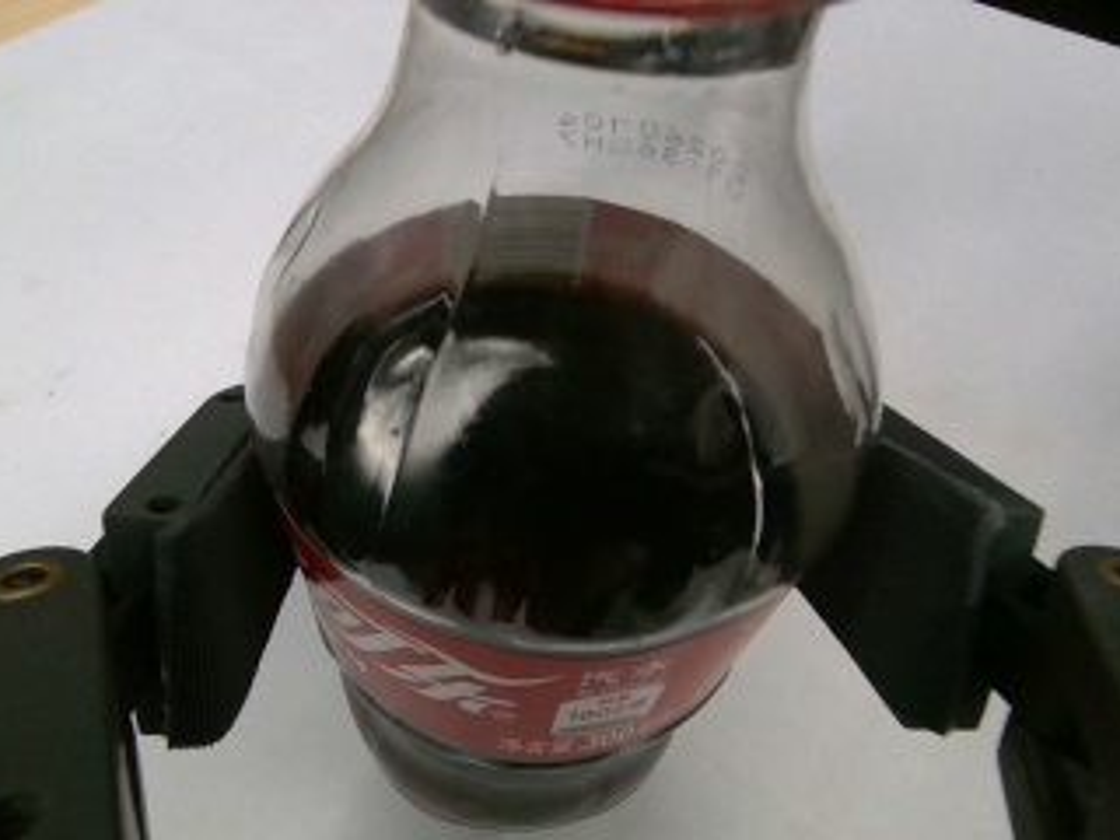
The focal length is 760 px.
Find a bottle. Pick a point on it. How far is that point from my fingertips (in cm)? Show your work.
Where the fingertips would meet: pixel (550, 434), depth ≈ 11.2 cm
Bottle: pixel (561, 400), depth ≈ 6.6 cm
Forward = object depth - fingertip depth = 6.6 - 11.2 = -4.6 cm
Right of the fingertips ≈ -0.3 cm
Down from the fingertips ≈ -0.4 cm
Distance = √(forward² + right² + down²) = √((-4.6)² + (-0.3)² + (-0.4)²) = 4.6 cm
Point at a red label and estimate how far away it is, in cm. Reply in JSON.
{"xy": [516, 708], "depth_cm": 8.0}
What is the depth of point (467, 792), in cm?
11.3
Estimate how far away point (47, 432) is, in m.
0.219
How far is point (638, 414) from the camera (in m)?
0.067
